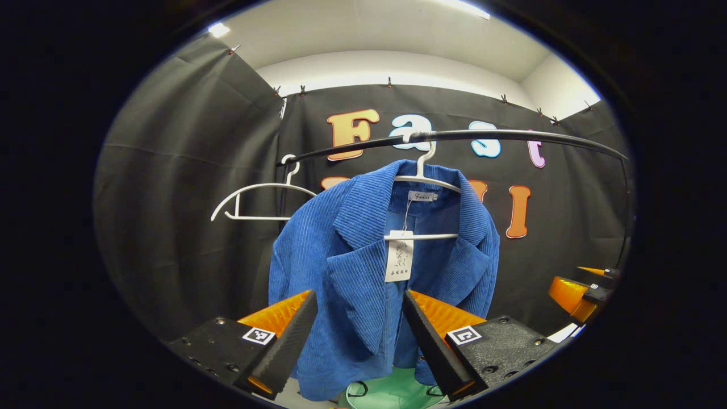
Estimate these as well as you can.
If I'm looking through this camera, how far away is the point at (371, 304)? 201 millimetres
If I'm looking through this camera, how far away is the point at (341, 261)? 204 millimetres
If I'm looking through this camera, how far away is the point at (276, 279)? 209 millimetres
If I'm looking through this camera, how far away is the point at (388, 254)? 266 millimetres
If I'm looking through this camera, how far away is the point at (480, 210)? 266 millimetres
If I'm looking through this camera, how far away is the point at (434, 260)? 304 millimetres
